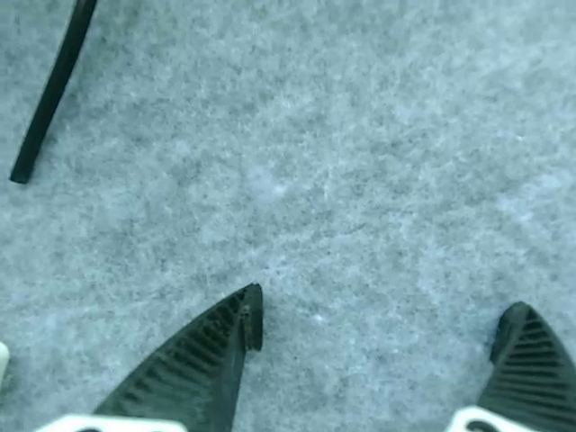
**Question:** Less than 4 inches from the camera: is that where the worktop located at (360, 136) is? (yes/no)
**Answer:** no

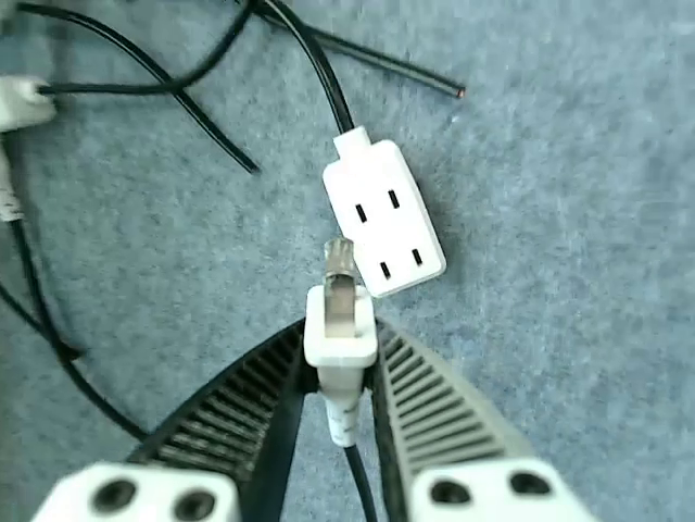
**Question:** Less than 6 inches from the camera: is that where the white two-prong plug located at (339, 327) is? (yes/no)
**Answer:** yes

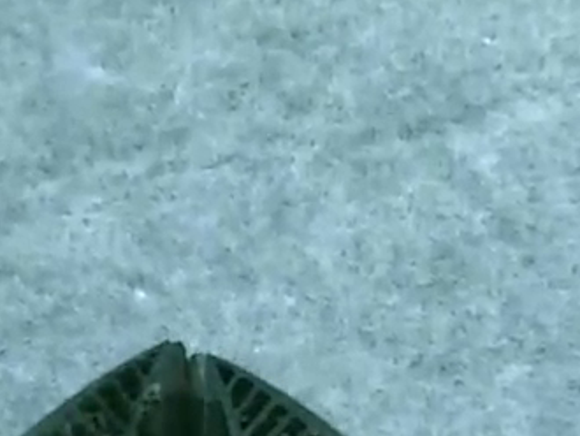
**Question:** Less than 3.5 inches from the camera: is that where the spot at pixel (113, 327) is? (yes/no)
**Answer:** no

